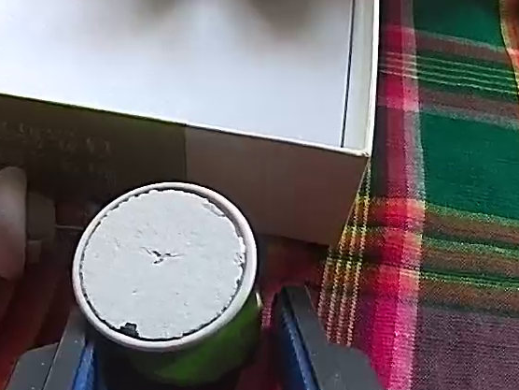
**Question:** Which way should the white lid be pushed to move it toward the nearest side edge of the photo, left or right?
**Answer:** Left.

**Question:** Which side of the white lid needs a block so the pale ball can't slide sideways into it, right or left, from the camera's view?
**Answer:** Left.

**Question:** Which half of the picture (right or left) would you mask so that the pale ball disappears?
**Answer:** Left.

